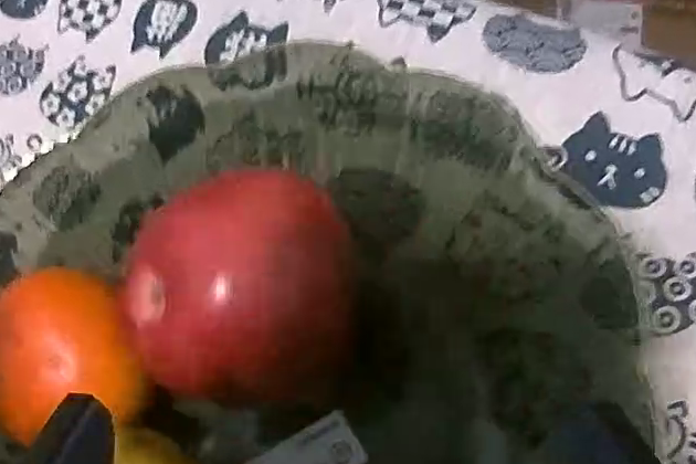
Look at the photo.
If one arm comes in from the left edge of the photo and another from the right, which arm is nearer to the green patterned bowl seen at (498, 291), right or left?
right
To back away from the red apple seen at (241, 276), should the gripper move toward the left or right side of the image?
right
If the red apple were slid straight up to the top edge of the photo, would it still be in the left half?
yes
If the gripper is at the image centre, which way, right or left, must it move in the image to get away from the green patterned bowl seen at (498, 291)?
left
